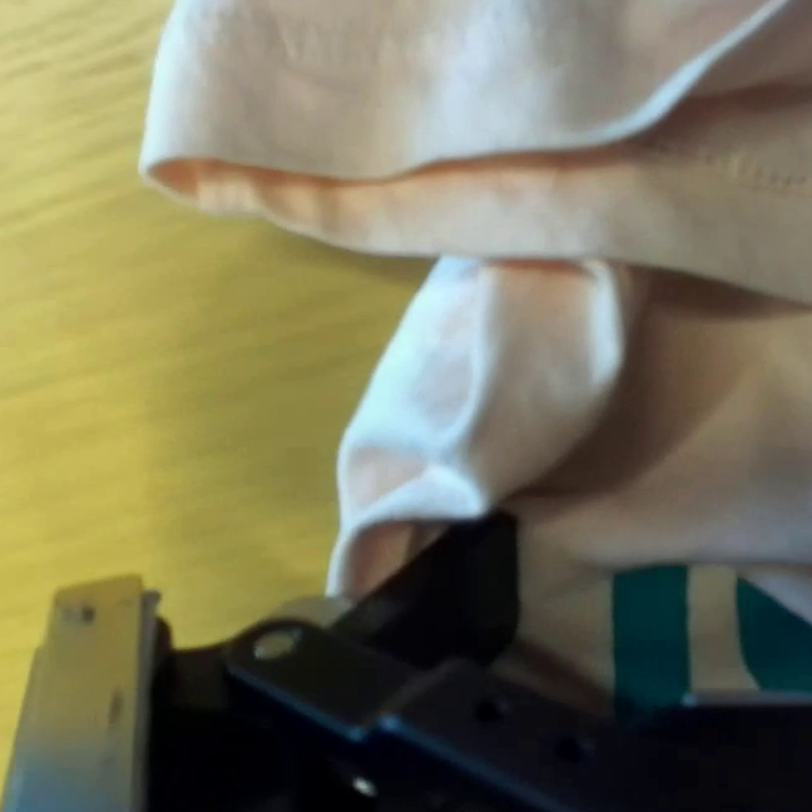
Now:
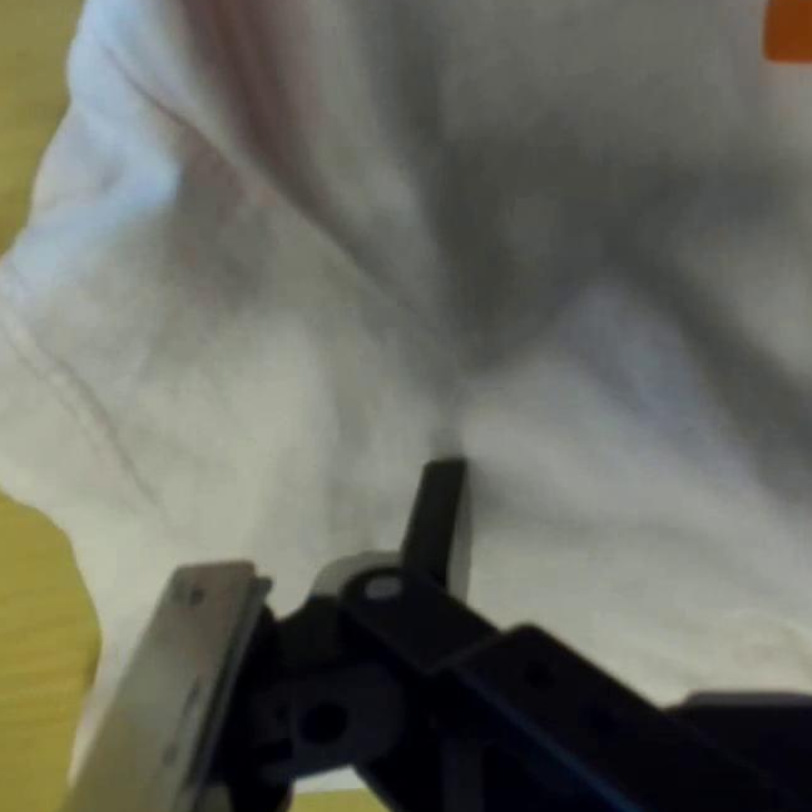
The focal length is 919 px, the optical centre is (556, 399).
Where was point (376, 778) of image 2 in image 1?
on the gripper
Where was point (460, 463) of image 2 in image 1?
moved
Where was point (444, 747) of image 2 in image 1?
on the gripper
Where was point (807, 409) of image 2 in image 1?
out of view
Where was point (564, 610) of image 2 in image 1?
out of view
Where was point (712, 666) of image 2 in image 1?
out of view
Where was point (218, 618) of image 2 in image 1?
on the gripper
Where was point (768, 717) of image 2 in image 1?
on the gripper
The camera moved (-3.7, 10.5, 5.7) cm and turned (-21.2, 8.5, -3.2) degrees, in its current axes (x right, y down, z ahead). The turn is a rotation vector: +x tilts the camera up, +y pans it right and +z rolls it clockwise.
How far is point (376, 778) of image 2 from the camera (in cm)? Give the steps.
Same point in image 1: it moves with the camera, so can't triangulate
Estimated depth ≈ 11.4 cm
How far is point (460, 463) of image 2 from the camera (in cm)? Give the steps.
Same point in image 1: it moved, so can't triangulate
Estimated depth ≈ 15.2 cm
